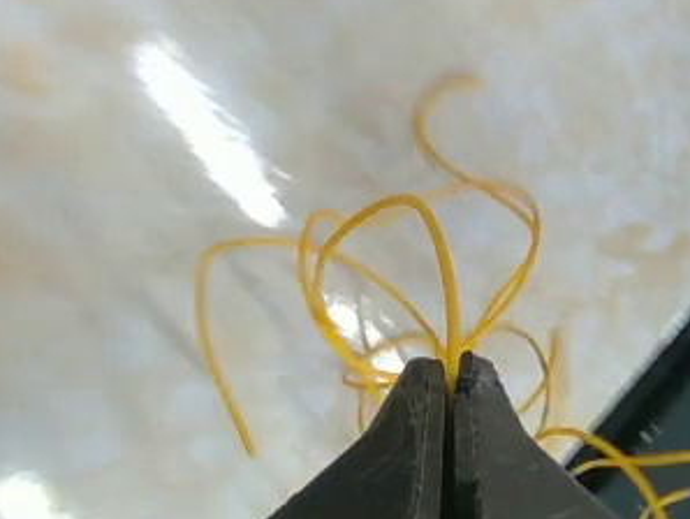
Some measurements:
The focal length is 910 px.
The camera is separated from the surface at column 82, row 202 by 24.9 centimetres.
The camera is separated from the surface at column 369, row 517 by 8.3 centimetres.
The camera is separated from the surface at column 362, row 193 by 28.5 centimetres.
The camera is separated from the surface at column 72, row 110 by 24.8 centimetres.
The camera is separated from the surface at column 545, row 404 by 31.7 centimetres.
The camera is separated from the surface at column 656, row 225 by 34.0 centimetres.
